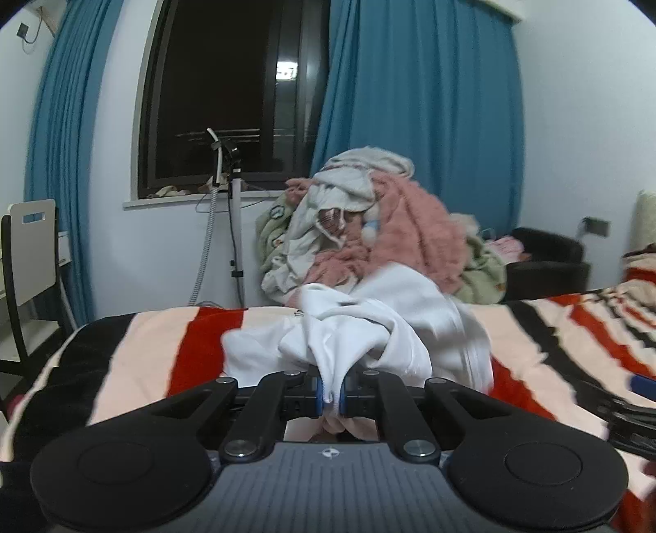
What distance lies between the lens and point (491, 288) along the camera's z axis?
1138 millimetres

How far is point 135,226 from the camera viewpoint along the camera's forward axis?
129.8 cm

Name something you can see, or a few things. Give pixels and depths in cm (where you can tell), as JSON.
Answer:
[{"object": "crumpled white garment", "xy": [369, 327]}, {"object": "white chair", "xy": [29, 253]}, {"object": "striped bed cover", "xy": [163, 348], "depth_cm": 36.6}, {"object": "blue curtain", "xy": [61, 164]}, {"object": "black armchair", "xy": [545, 267], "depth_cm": 106.5}, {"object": "dark window", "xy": [229, 94]}]

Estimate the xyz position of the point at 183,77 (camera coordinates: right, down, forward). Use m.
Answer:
(-0.794, -1.132, 1.214)

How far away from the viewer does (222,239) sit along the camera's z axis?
4.265 feet

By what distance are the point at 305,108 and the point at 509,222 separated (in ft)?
4.792

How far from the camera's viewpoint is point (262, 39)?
1.253 metres

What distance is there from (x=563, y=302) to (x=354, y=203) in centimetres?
75.5

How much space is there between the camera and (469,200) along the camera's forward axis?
1.637m

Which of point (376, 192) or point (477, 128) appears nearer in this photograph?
point (376, 192)

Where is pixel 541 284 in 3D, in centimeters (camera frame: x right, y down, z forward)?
(89.0, -1.1, 107.3)

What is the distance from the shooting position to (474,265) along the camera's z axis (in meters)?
1.206

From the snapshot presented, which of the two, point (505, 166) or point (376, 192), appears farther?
point (505, 166)

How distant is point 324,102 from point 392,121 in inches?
14.75

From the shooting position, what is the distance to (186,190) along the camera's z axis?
1402 millimetres

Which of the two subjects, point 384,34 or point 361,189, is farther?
point 384,34

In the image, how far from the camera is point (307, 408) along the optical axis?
9.6cm

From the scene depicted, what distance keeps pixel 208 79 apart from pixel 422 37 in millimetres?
1225
